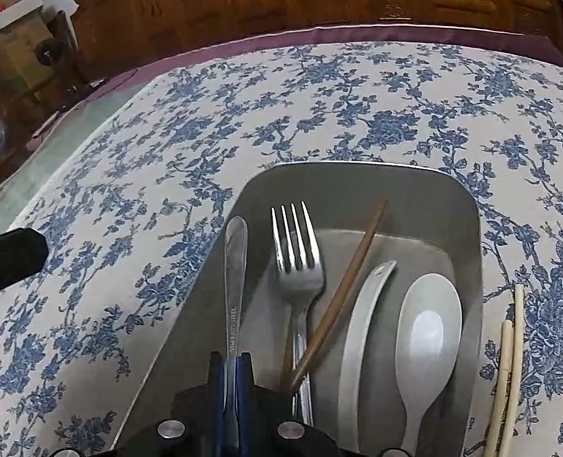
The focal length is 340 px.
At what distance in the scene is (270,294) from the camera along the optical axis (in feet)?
0.64

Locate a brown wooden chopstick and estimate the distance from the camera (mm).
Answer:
(346, 290), 168 mm

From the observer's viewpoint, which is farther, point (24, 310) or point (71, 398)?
point (24, 310)

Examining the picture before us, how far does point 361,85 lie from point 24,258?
1.208 feet

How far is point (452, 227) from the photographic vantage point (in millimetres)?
166

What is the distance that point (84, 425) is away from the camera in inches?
6.26

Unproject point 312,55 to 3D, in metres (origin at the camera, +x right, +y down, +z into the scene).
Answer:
(0.055, -0.268, 0.468)

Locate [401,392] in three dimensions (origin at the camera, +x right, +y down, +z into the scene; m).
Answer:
(0.058, 0.073, 0.135)

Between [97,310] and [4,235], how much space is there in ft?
0.48

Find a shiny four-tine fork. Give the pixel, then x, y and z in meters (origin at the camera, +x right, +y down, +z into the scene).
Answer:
(297,263), at (0.009, 0.020, 0.193)

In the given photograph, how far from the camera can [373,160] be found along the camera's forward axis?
261 millimetres

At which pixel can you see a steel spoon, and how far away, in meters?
(234, 284), 0.139 meters

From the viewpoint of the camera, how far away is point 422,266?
0.18 m

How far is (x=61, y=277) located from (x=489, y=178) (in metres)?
0.38

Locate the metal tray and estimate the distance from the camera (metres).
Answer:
(362, 186), 0.185 metres

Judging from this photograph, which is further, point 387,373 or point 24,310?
point 24,310

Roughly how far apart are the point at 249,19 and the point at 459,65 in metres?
0.98

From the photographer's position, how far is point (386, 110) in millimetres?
309

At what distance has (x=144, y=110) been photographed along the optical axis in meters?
0.50

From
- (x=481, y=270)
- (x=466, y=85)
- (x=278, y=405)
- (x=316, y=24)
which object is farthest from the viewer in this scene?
(x=316, y=24)

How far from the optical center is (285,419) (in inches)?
3.24
